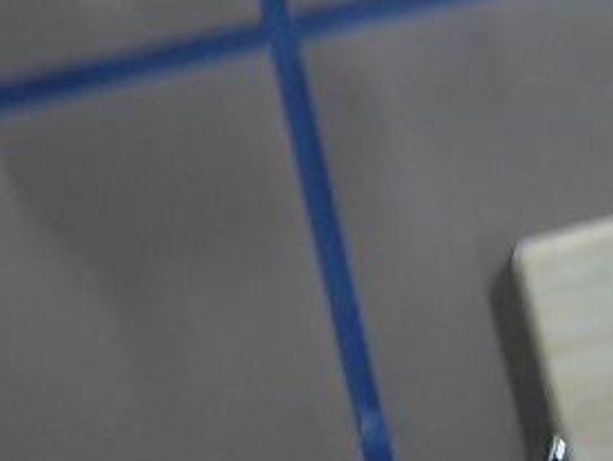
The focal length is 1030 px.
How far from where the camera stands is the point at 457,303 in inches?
13.38

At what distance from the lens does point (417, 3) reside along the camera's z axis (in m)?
0.333

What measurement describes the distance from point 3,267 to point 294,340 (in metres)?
0.099

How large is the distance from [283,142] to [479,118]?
0.214ft

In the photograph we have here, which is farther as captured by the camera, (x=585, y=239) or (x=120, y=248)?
(x=120, y=248)

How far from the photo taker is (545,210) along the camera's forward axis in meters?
0.336

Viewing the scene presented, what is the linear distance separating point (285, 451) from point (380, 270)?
0.068 metres

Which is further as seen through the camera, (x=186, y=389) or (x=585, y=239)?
(x=186, y=389)

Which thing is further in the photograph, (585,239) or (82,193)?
(82,193)

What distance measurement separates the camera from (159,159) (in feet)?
1.119

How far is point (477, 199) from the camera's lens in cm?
33.7

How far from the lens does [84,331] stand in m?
0.346

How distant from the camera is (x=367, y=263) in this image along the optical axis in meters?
0.340

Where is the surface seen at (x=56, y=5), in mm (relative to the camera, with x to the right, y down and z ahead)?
(-83, -74, 339)

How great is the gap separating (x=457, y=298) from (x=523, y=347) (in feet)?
0.089

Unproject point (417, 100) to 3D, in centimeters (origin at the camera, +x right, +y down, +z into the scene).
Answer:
(3.7, -4.3, 33.5)

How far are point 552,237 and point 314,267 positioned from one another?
0.078m

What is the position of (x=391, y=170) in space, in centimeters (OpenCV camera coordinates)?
(2.8, -2.0, 33.7)

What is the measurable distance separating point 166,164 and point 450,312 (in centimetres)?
10.6

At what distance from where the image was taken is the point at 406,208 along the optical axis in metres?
0.338

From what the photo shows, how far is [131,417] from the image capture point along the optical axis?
348 mm
